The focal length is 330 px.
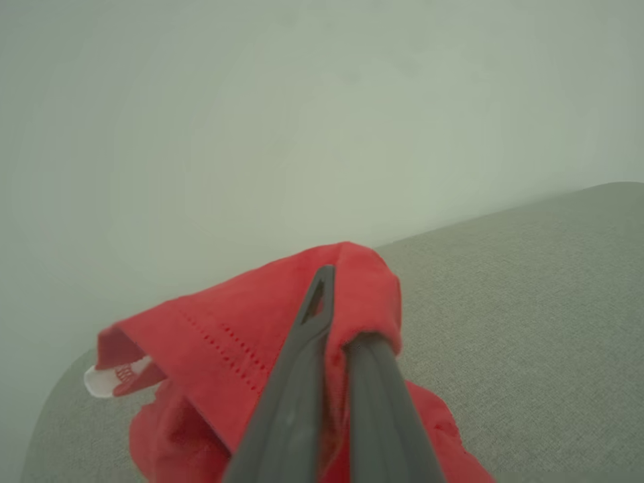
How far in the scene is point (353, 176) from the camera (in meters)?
0.426

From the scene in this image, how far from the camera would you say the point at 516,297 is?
26.7 cm

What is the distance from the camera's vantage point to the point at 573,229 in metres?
0.366

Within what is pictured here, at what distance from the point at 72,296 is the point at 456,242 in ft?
1.399

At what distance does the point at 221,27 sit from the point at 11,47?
0.532ft

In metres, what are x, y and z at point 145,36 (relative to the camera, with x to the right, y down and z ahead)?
(-0.148, -0.172, 0.295)

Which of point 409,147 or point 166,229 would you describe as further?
point 409,147

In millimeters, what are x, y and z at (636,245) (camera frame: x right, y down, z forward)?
(345, 2, 320)

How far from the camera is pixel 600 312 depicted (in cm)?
24.0

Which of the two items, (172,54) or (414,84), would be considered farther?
(414,84)

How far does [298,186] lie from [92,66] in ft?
0.704

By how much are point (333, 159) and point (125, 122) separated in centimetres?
21.2

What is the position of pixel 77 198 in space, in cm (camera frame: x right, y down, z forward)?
(-23.0, -4.1, 32.7)

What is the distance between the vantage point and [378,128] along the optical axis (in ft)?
1.337

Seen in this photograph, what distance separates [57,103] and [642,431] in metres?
0.483

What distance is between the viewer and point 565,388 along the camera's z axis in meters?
0.187

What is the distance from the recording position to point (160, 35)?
29.8 cm

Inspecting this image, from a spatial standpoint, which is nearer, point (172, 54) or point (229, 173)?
point (172, 54)

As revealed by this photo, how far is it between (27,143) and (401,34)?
0.374 metres

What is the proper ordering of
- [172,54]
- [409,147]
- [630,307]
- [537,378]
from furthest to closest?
[409,147] > [172,54] > [630,307] > [537,378]

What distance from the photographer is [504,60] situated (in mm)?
418

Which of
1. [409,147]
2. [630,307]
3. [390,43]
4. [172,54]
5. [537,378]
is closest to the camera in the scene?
[537,378]

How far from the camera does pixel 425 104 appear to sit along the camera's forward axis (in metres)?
0.413
